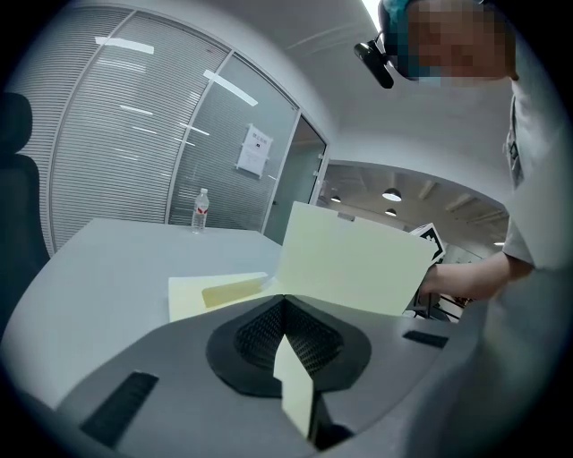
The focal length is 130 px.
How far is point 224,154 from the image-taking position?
42.76 inches

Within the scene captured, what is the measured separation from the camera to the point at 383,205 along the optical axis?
454.5cm

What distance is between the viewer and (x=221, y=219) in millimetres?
1307

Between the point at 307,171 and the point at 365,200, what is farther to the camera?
the point at 365,200

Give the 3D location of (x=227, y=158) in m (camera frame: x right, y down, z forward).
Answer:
(-0.533, -0.678, 1.125)

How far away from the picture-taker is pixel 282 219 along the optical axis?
2344 mm

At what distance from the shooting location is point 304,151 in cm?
208.0

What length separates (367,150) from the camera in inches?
71.94

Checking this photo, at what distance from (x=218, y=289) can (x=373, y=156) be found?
2528 mm

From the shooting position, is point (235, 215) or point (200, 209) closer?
point (200, 209)

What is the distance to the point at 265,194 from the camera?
157.8 centimetres

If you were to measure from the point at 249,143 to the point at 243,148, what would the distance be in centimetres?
8.7

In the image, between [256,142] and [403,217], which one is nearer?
[256,142]

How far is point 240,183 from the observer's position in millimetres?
1312

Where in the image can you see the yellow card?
(295, 394)

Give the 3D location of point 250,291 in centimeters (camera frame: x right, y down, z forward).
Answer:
(-8.9, 15.5, 32.5)

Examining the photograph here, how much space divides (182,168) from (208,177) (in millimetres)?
237

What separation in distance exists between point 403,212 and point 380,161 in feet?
13.487
